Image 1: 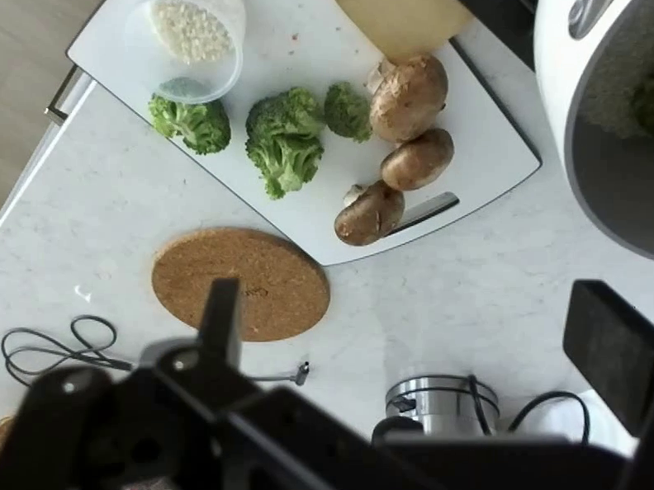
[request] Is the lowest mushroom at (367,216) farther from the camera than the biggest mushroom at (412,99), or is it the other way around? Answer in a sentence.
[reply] Out of the lowest mushroom at (367,216) and the biggest mushroom at (412,99), the one further from the camera is the lowest mushroom.
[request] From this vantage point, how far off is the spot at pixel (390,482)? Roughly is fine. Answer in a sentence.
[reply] Along the camera's viewing axis, the spot at pixel (390,482) is 3 inches out.
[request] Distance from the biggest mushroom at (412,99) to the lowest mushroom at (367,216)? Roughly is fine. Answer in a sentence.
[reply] The actual distance between the lowest mushroom at (367,216) and the biggest mushroom at (412,99) is close to 4 inches.
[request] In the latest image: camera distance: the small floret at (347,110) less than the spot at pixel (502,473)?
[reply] Nope.
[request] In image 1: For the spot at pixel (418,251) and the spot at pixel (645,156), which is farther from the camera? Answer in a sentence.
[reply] Of the pair the spot at pixel (418,251) and the spot at pixel (645,156), the one farther out is the spot at pixel (418,251).
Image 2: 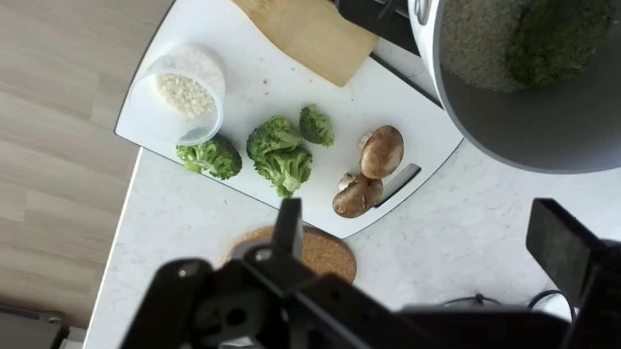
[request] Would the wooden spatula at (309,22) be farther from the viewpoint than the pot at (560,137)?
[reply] Yep.
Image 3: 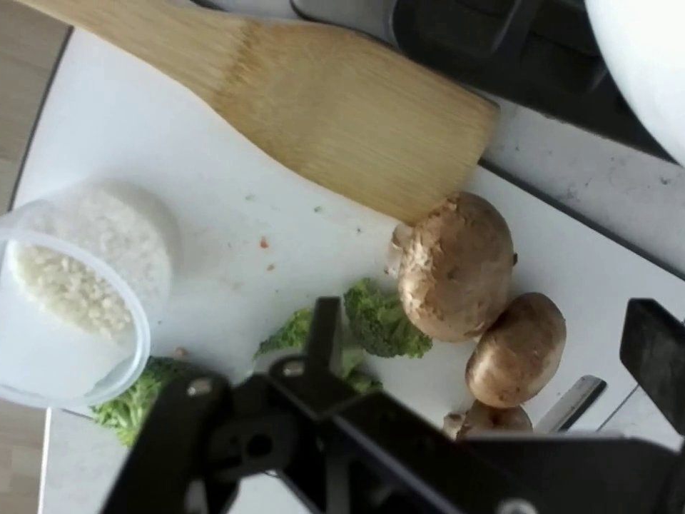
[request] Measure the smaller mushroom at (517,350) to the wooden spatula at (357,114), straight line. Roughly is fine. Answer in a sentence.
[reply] Measured point to point, the smaller mushroom at (517,350) and the wooden spatula at (357,114) are 4 inches apart.
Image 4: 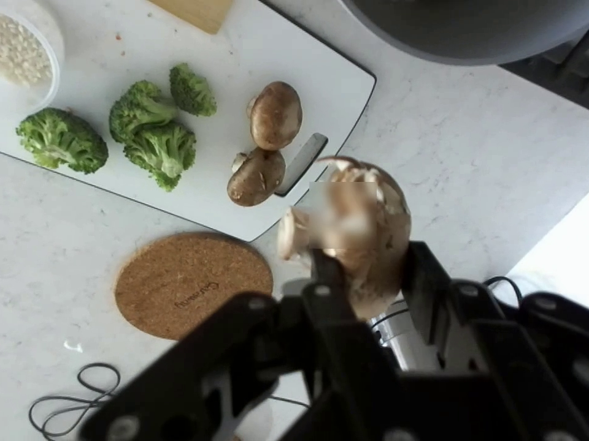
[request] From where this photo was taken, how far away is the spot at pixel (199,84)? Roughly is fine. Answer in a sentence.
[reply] The spot at pixel (199,84) appears at a camera distance of 14 inches.
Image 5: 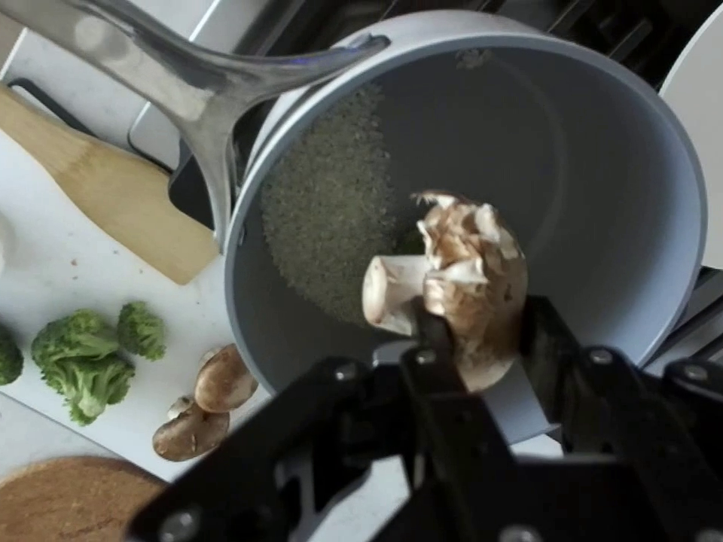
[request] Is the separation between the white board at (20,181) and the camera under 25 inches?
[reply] Yep.
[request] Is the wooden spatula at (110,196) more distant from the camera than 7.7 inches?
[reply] Yep.
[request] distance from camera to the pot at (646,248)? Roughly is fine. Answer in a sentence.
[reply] Looking through the camera, the pot at (646,248) is about 10 inches away.
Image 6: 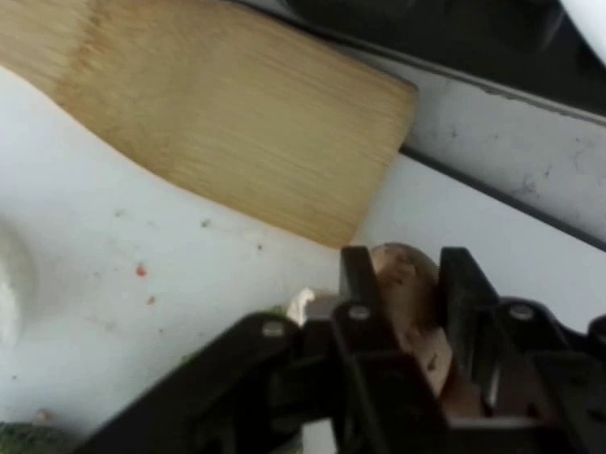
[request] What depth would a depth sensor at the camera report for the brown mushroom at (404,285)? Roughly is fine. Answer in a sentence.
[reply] The photo places the brown mushroom at (404,285) at a depth of 7 inches.
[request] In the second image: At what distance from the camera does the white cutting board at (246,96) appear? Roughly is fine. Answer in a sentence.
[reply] The estimated depth of the white cutting board at (246,96) from the camera is 16 inches.
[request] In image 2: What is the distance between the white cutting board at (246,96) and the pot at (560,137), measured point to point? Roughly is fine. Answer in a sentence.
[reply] The vector from the white cutting board at (246,96) to the pot at (560,137) has a length of 10 inches.
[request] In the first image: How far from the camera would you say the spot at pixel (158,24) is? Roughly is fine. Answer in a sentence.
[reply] The photo places the spot at pixel (158,24) at a depth of 14 inches.
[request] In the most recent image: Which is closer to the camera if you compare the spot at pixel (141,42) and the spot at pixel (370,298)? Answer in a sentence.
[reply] In the depth comparison of the spot at pixel (141,42) and the spot at pixel (370,298), the closer one is the spot at pixel (370,298).
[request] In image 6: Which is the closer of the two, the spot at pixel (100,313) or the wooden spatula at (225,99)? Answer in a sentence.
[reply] The spot at pixel (100,313) and the wooden spatula at (225,99) differ in depth, and the closer of them is the wooden spatula at (225,99).
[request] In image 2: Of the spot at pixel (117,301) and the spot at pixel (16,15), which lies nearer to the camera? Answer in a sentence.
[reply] Of the spot at pixel (117,301) and the spot at pixel (16,15), the lower depth value goes to the spot at pixel (117,301).
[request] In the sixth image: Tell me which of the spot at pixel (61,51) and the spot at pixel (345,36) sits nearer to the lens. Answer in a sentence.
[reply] Measured from the camera, the closer of the spot at pixel (61,51) and the spot at pixel (345,36) is the spot at pixel (345,36).
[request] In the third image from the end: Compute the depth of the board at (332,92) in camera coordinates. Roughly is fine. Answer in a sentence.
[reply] The board at (332,92) sits 15 inches from the camera.
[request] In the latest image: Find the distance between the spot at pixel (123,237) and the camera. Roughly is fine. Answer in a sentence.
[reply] Seen from the camera, the spot at pixel (123,237) lies at a depth of 8 inches.
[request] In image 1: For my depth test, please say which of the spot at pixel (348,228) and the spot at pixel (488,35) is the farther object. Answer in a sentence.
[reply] As for the spot at pixel (348,228) and the spot at pixel (488,35), the farther away is the spot at pixel (348,228).
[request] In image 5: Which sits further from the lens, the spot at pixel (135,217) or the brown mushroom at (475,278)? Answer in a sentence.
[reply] Of the pair the brown mushroom at (475,278) and the spot at pixel (135,217), the one farther out is the spot at pixel (135,217).
